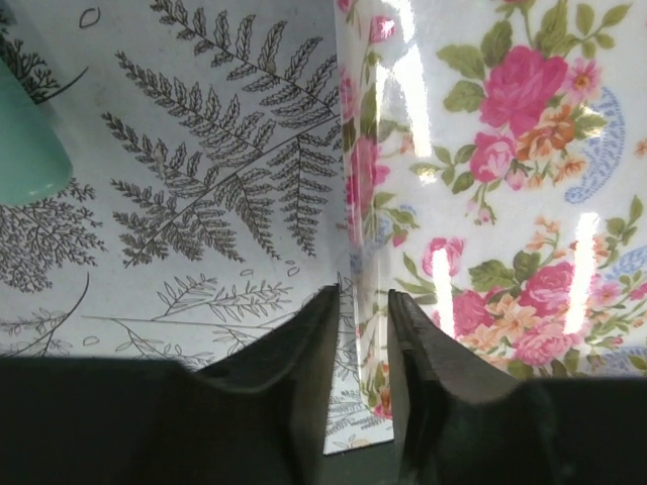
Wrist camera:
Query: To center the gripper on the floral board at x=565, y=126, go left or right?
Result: right
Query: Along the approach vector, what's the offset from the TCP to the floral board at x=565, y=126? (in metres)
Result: 0.034 m
